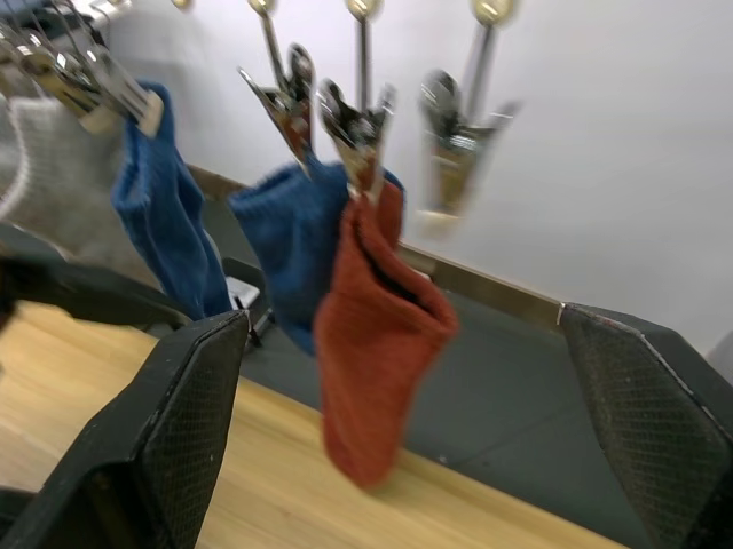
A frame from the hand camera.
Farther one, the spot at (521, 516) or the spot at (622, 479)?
The spot at (521, 516).
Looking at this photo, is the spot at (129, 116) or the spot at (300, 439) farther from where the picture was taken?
The spot at (300, 439).
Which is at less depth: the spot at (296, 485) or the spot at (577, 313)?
The spot at (577, 313).
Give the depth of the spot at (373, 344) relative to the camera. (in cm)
22.5 centimeters.
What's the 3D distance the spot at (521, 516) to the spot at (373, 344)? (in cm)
18.2 centimeters.
